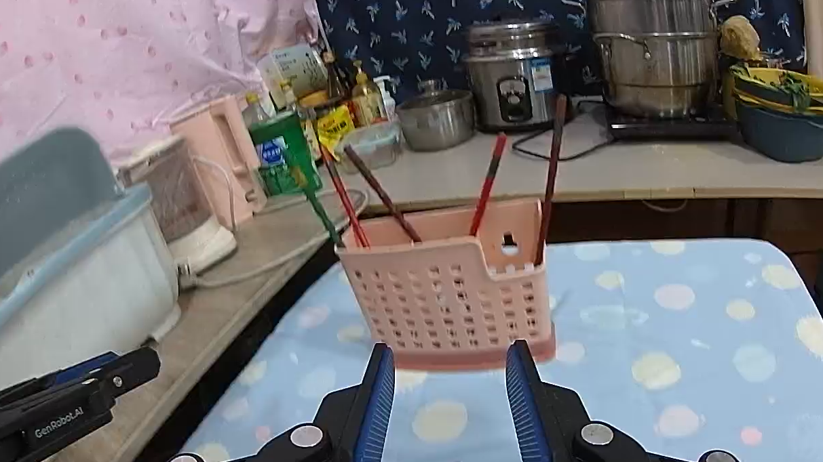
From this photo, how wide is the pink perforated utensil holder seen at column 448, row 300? 17.9 cm
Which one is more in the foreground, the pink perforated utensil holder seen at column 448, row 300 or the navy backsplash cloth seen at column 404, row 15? the pink perforated utensil holder
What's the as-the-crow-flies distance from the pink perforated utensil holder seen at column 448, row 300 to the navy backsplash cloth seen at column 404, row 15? 106.3 cm
